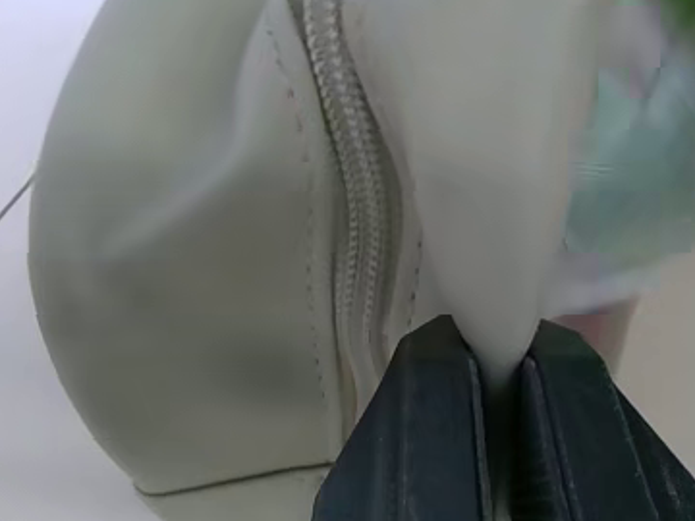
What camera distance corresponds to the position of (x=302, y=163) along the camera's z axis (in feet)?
0.335

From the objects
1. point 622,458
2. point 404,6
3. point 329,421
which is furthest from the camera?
point 329,421

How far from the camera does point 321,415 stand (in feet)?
0.410

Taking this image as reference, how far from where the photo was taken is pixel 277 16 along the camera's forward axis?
0.341 ft

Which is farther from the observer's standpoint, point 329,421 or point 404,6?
point 329,421

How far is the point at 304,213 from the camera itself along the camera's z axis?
0.105m

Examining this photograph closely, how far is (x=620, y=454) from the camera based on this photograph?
0.065 m

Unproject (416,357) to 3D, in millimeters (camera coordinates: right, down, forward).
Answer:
(7, 10, 76)

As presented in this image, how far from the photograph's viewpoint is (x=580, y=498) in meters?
0.062

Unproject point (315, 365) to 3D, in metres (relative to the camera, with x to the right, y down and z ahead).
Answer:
(-0.005, 0.016, 0.118)

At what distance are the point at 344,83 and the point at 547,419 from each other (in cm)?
5.0

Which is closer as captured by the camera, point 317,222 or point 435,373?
point 435,373

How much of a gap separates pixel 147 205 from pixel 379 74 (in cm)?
4.3

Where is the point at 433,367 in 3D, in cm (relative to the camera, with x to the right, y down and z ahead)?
(0.8, 1.1, 7.4)

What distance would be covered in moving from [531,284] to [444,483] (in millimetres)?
24

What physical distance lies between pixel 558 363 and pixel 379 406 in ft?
0.060

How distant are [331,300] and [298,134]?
0.96 inches

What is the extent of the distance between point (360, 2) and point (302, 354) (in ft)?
0.172

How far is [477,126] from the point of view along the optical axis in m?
0.080

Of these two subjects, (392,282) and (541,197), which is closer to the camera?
(541,197)

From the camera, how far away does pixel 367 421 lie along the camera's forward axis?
0.071 m

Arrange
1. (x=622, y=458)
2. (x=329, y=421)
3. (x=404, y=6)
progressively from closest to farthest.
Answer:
(x=622, y=458), (x=404, y=6), (x=329, y=421)

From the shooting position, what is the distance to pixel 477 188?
7.9cm
